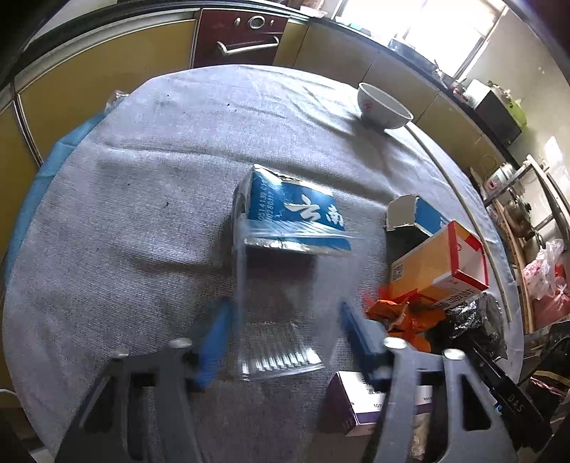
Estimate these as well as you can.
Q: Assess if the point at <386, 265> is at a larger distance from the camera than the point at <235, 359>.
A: yes
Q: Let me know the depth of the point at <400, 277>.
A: The distance between the lens and the point at <400, 277> is 0.167 m.
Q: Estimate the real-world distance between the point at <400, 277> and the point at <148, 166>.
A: The actual distance between the point at <400, 277> and the point at <148, 166> is close to 0.244 m.
